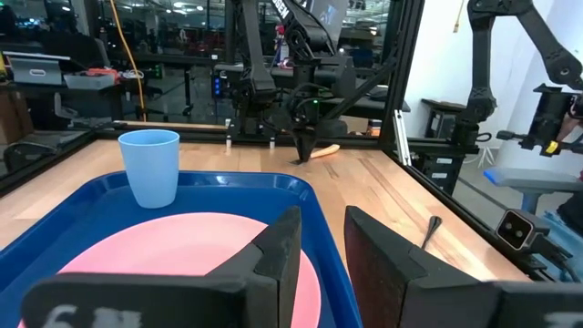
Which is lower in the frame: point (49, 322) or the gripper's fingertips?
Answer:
point (49, 322)
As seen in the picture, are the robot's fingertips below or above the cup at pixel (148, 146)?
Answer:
below
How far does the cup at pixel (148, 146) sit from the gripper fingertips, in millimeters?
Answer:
357 mm
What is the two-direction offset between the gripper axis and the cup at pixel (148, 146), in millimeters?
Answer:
208 mm left, 55 mm down
